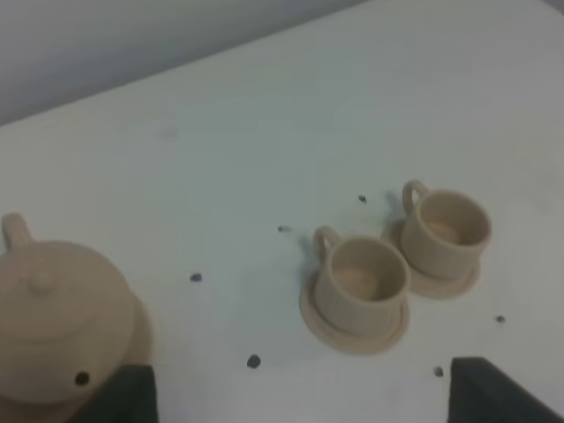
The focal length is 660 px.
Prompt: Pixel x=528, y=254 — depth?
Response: 53.7 cm

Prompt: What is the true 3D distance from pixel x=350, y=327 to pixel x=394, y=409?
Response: 5.8 cm

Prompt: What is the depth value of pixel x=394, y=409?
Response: 43.0 cm

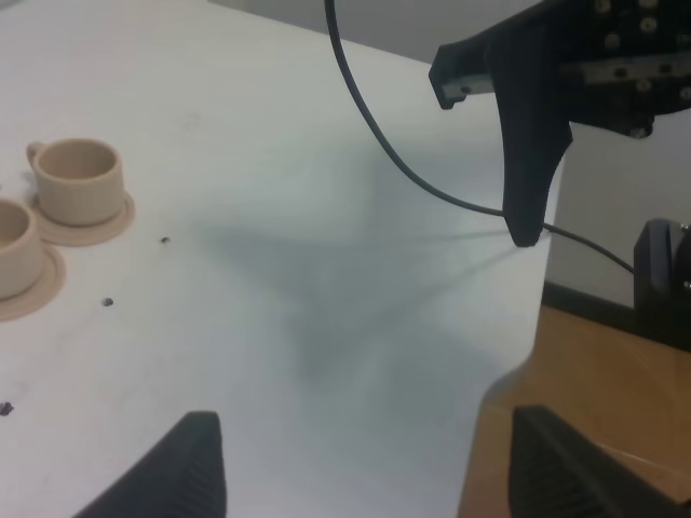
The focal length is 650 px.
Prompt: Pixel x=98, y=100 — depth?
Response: 61.7 cm

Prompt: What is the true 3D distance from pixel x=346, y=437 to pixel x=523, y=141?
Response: 19.6 cm

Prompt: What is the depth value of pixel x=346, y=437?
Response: 37.8 cm

